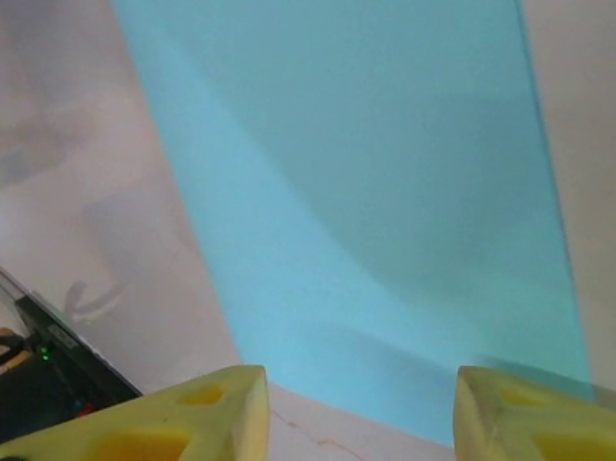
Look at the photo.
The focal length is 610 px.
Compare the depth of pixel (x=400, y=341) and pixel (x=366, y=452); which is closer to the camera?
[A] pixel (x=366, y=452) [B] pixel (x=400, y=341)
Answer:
[B] pixel (x=400, y=341)
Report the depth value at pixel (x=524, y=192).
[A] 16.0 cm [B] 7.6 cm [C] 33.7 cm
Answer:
[B] 7.6 cm
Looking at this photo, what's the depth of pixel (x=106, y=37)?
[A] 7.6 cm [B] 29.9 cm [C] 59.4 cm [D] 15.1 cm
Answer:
[D] 15.1 cm
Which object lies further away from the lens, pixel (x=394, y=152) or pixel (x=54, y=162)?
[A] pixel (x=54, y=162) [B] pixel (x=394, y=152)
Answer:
[A] pixel (x=54, y=162)
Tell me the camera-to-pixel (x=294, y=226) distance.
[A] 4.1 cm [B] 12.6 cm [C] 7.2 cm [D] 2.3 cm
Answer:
[B] 12.6 cm
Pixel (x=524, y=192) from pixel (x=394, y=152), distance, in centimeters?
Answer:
2.2 cm
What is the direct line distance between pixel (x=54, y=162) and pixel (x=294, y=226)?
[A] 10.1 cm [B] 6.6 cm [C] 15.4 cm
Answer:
[C] 15.4 cm
